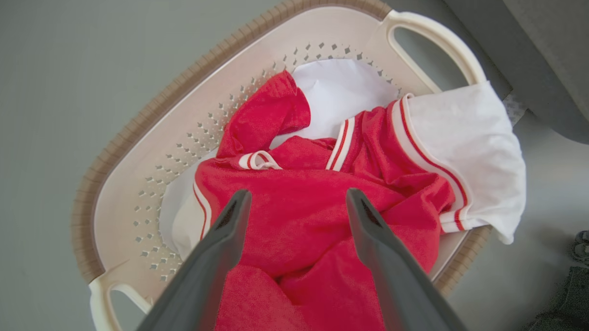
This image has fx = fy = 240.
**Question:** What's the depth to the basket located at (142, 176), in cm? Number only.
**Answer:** 21

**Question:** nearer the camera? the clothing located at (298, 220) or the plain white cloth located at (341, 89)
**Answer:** clothing

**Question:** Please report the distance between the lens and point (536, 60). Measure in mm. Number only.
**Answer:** 266

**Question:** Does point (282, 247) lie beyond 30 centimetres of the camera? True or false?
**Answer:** False

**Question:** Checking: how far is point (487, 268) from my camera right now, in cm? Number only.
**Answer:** 34

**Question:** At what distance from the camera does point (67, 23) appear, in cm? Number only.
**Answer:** 31

